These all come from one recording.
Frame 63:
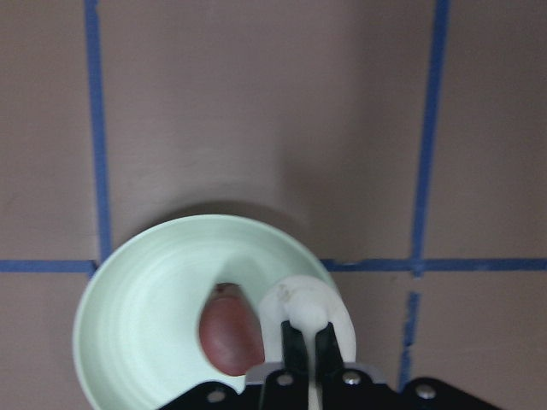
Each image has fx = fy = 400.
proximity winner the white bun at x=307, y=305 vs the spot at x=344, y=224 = The white bun at x=307, y=305.
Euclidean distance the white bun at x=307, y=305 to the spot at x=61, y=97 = 0.24 m.
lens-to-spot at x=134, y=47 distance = 0.28 m.
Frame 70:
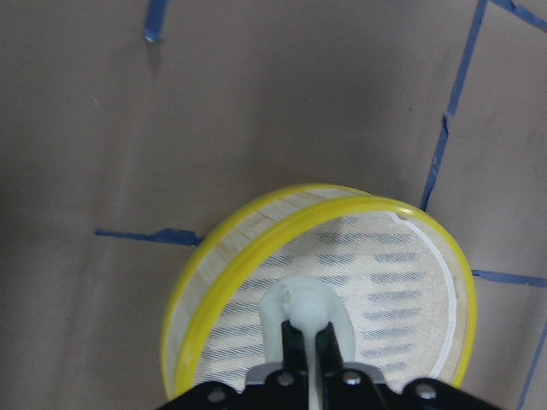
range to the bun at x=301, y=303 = 0.15 m.
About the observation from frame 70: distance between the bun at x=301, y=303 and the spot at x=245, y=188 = 0.13 m.
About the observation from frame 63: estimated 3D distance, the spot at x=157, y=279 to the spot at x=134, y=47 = 0.17 m.
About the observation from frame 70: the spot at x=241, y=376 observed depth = 0.23 m.
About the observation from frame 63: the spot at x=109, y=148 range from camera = 0.29 m.
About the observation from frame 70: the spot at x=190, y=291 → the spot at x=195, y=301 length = 0.02 m.
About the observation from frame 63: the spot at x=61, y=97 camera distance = 0.29 m.
